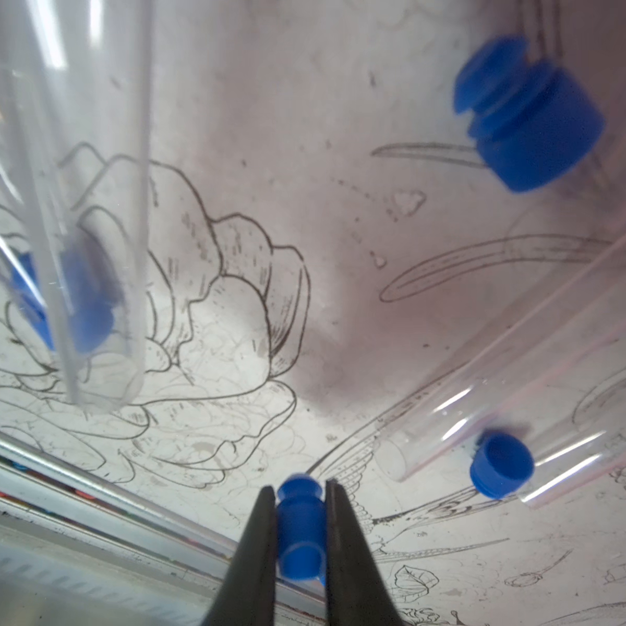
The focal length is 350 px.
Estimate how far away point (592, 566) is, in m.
0.189
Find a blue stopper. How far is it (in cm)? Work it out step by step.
Location: (502, 468)
Edges: (476, 488), (522, 442)
Span in the image = √((522 - 476)² + (488 - 442)²) = 65 px
Real span ≈ 2.1 cm
Distance from the camera = focal length · real span / span in the image = 350 · 2.1 / 65 = 11.3 cm
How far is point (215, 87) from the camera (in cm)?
6.3
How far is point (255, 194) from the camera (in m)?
0.074
